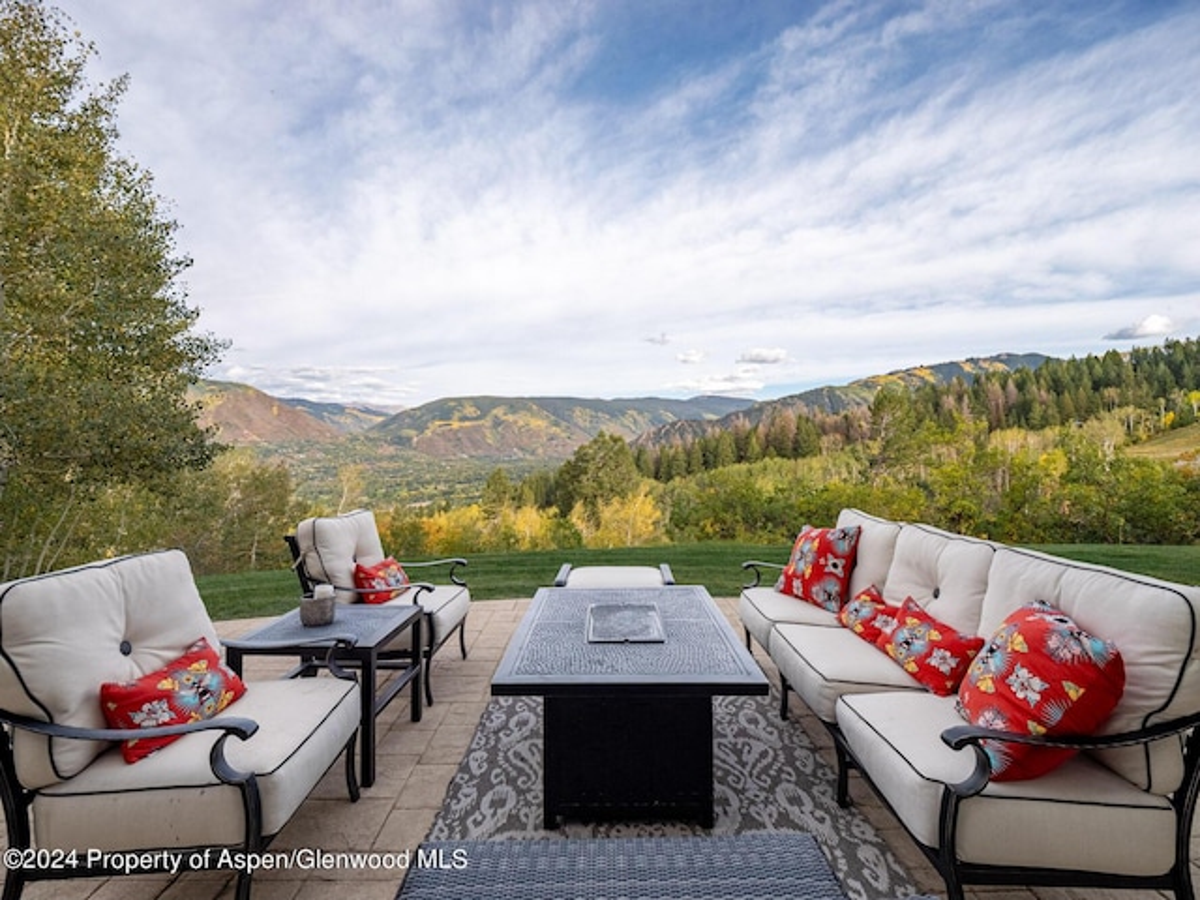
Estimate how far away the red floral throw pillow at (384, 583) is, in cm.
333.4
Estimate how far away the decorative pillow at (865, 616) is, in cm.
271.5
